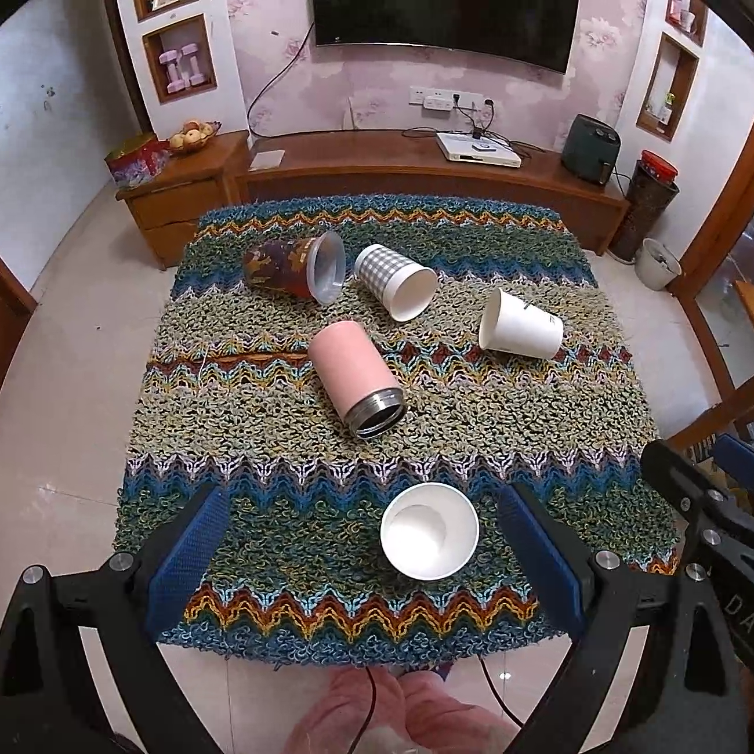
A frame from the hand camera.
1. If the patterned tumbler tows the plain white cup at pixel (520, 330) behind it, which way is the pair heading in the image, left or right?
left
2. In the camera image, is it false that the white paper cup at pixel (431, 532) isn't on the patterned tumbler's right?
yes
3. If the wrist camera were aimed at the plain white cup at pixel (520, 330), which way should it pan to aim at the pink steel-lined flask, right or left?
left
